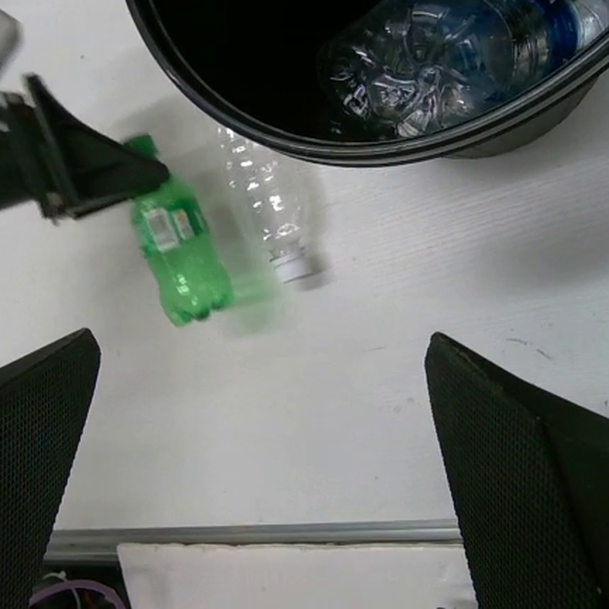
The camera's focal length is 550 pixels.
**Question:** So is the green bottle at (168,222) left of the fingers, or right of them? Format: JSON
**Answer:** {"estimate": "left"}

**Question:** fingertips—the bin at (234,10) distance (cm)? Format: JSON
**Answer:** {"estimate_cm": 21.3}

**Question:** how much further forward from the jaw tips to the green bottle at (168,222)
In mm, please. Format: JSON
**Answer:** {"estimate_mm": 230}

